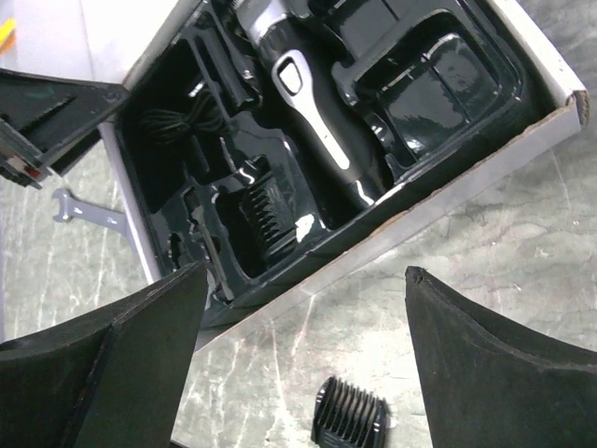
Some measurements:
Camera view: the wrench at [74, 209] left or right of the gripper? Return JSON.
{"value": "left"}
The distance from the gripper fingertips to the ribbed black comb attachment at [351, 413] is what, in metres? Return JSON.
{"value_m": 0.154}
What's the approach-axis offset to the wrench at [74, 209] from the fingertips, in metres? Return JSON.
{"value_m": 0.237}
